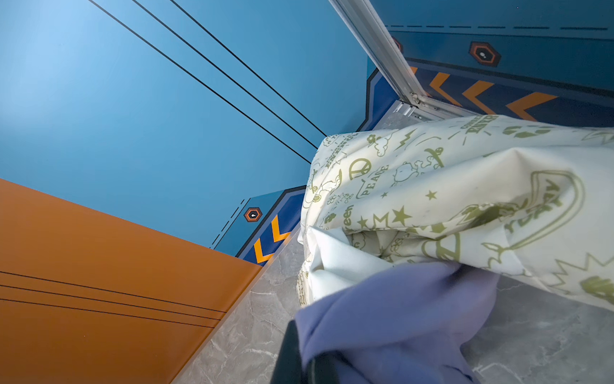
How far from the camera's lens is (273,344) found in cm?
53.7

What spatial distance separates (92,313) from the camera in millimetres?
595

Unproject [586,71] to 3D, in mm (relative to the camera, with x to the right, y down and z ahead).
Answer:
(285, -115, 249)

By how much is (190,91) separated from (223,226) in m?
0.303

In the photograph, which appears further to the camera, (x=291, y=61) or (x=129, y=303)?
(x=129, y=303)

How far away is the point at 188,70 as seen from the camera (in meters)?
0.425

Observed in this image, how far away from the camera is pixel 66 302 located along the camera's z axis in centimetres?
55.6

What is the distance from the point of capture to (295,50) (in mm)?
470

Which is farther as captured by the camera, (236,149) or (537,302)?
(236,149)

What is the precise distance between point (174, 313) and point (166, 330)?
0.231 feet

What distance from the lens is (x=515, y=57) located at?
0.298 metres

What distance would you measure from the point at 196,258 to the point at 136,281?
0.148 metres

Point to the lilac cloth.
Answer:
[396,313]

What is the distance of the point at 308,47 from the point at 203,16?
7.48 inches

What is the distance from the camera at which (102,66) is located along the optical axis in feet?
1.254

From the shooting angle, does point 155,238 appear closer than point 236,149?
No

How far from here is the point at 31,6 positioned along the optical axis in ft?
1.073

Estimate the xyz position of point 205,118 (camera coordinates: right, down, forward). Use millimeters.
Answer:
(-199, -135, 471)
